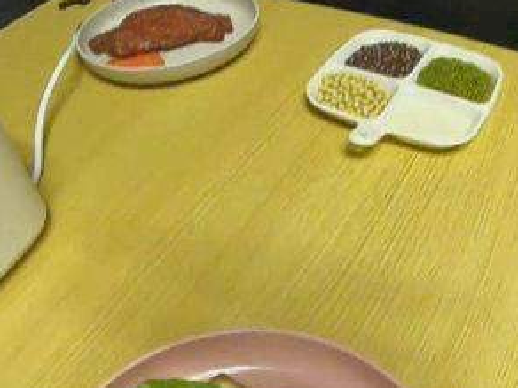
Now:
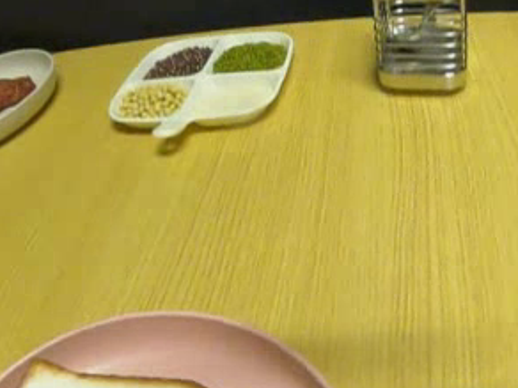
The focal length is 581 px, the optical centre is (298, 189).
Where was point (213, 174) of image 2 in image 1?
[394, 195]
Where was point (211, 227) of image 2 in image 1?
[379, 255]
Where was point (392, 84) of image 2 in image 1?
out of view
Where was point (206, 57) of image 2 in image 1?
[414, 60]
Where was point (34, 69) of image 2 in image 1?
[236, 11]
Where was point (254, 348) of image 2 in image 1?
out of view
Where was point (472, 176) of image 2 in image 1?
out of view
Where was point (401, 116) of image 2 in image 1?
out of view
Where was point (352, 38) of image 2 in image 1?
out of view
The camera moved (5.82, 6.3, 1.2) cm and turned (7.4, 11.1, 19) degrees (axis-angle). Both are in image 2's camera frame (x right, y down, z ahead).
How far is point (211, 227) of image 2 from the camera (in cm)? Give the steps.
Same point in image 1: (379, 255)
Lens distortion: too large to triangulate
Depth: about 36.9 cm
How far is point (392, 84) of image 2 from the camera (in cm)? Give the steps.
Same point in image 1: out of view, so can't triangulate
Depth: about 44.9 cm
